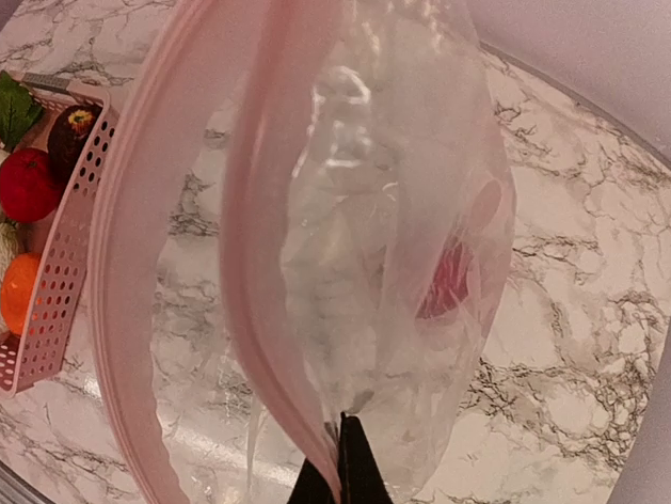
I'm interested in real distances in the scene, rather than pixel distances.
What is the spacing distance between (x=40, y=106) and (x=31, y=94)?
0.023 m

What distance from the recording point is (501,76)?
372mm

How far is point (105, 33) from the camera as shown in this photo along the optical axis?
0.353m

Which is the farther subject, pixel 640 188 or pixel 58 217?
pixel 640 188

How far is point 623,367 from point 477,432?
21.3 centimetres

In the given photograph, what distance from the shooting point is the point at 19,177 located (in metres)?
0.254

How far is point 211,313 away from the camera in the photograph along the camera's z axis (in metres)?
0.321

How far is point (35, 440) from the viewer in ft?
0.941

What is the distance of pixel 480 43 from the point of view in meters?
0.378

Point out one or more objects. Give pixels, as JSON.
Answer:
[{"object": "pinkish zipper", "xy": [139, 274]}]

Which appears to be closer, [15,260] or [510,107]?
[15,260]

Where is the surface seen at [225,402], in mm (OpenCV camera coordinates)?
(-101, 139, 311)

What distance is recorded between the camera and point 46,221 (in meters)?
0.317

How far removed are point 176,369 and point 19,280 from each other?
17.7 cm

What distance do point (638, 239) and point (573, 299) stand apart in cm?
14.4

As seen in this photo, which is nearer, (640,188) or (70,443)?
(70,443)

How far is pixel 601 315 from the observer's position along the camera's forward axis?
1.129 feet

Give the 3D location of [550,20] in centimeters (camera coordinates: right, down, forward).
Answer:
(24.7, -26.1, 31.2)
